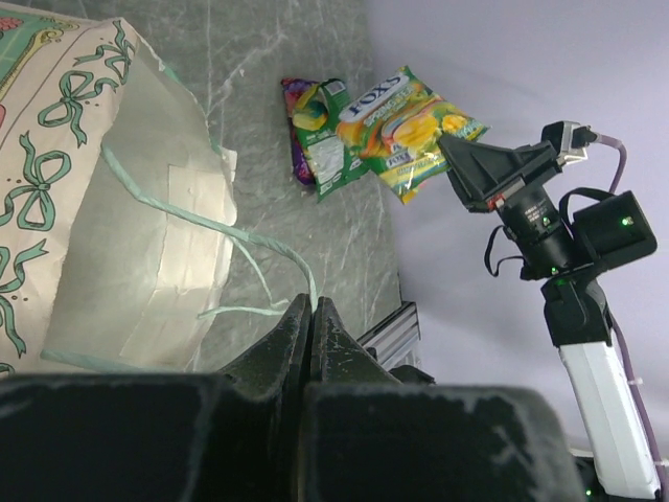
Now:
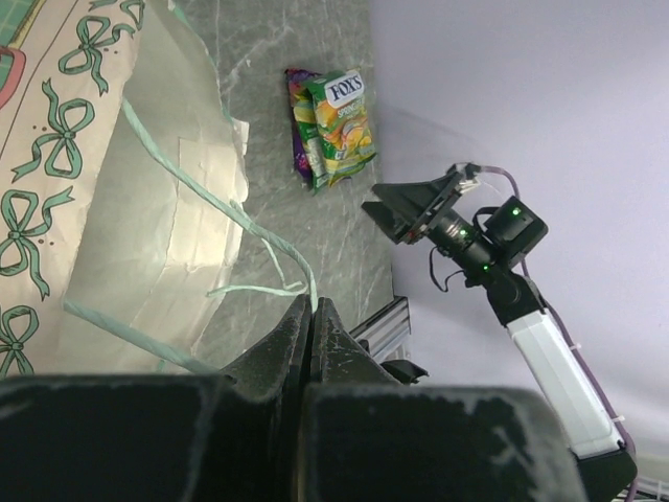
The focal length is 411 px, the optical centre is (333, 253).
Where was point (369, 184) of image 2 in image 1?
[372, 188]
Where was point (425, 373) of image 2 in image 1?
[432, 379]
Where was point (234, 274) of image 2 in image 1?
[233, 287]
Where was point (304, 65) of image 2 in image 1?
[300, 73]
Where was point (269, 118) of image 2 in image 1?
[265, 128]
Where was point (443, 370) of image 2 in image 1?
[455, 376]
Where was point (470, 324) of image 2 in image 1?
[481, 329]
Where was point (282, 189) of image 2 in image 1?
[281, 199]
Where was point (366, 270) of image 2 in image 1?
[371, 276]
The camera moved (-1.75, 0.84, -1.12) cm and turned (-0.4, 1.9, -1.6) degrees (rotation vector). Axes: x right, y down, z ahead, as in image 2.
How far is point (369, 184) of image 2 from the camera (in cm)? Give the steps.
Same point in image 1: (372, 188)
Lens distortion: small
Corrected for the turn = (372, 188) rotated by (0.4, -1.9, 1.6) degrees = (360, 186)
Disparity in x = 360 - 369 = -9 px, too small to triangulate
Depth by eye ≈ 80.0 cm
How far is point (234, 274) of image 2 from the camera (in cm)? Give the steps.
Same point in image 1: (233, 287)
Lens distortion: small
Corrected for the turn = (233, 287) rotated by (0.4, -1.9, 1.6) degrees = (218, 281)
Disparity in x = 218 - 234 = -16 px
Pixels from centre = 218 - 333 = -115 px
Depth = (focal length · move right - pixels from centre · move ahead) / disparity = (411 · (-1.75) - (-115) · (-1.12)) / (-16) = (-719.25 - 128.8) / (-16) = -848.05 / (-16) = 53.0 cm
